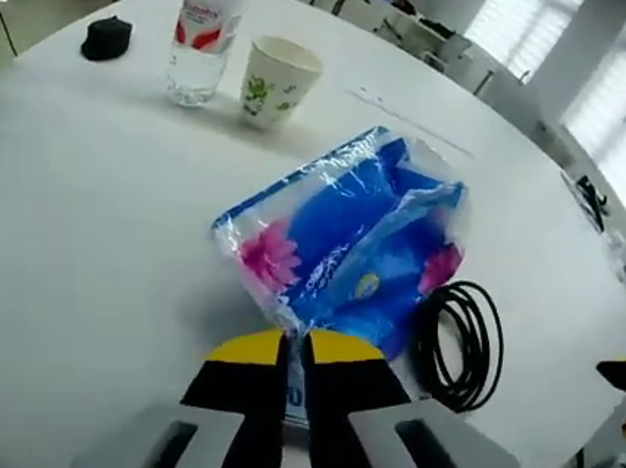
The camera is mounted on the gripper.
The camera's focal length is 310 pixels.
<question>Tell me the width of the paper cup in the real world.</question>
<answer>2.4 in</answer>
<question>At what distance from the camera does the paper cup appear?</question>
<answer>10.2 in or so.</answer>
